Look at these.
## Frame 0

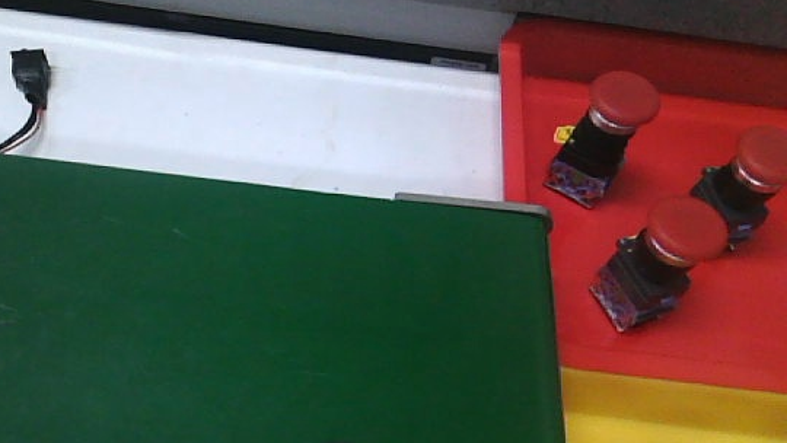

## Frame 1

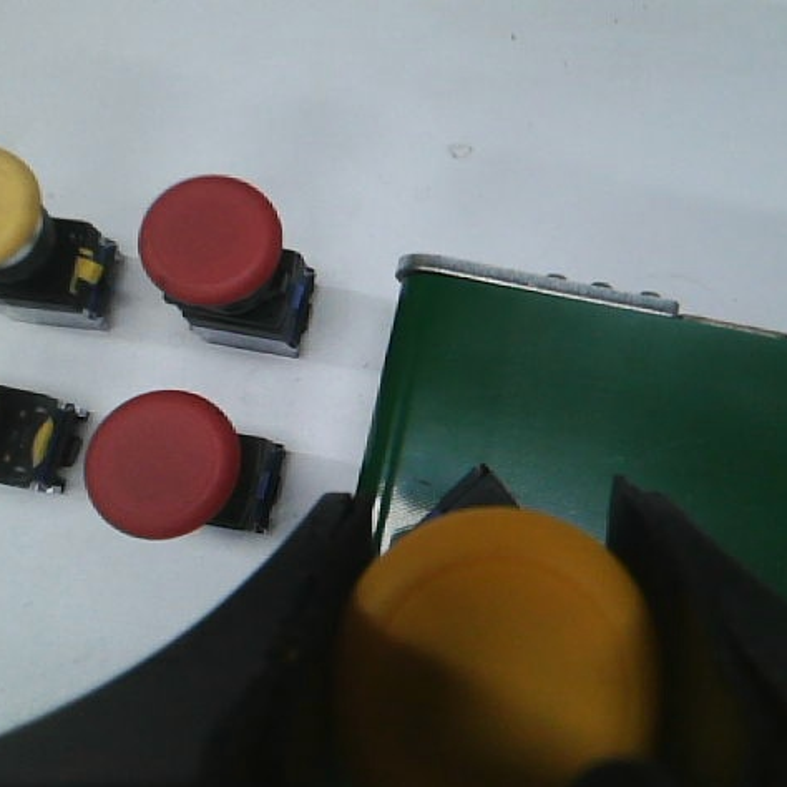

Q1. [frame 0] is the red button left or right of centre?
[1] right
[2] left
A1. 1

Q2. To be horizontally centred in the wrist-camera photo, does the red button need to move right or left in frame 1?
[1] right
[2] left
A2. 1

